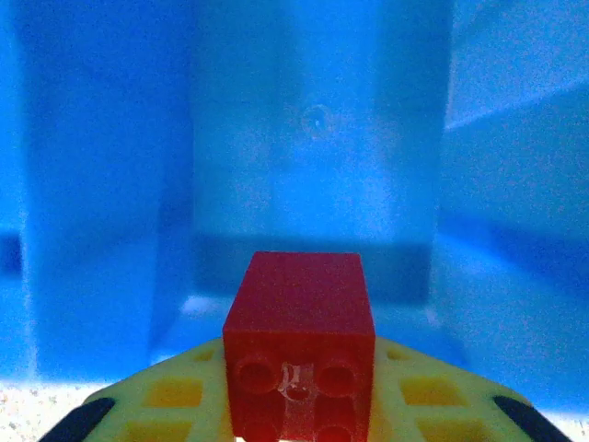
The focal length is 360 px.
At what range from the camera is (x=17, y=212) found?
7.9 cm

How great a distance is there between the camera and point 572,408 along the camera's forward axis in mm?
88

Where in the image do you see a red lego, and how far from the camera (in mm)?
[299,322], 75 mm

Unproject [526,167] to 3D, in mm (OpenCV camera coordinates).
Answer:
(72, -18, 111)

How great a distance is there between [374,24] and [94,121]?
0.14m

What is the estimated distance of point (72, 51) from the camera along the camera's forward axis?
0.09 m

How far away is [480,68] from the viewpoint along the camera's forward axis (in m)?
0.14

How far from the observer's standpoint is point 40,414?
0.698ft

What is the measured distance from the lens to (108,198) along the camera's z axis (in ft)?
0.36

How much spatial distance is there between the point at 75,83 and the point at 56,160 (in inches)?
0.83

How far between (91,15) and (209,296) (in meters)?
0.14

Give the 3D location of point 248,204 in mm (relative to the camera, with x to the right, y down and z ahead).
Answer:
(-25, -10, 187)

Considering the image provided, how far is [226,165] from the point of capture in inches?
7.25

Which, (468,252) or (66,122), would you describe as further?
(468,252)

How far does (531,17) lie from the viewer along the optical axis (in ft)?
0.37

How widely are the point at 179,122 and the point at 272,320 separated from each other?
0.392 feet

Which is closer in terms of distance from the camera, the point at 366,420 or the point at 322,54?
the point at 366,420

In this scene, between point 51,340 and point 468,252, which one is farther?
point 468,252
